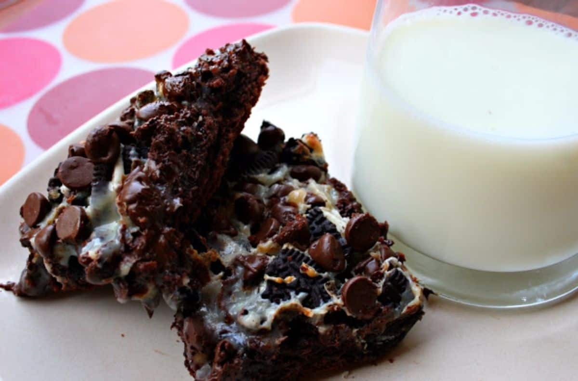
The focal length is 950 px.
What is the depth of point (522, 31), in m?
0.24
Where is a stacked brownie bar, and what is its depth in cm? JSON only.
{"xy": [140, 184], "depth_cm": 21.0}
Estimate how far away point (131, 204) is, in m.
0.21
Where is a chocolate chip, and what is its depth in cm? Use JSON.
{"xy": [360, 296], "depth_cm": 21.6}
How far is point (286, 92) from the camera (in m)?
0.31
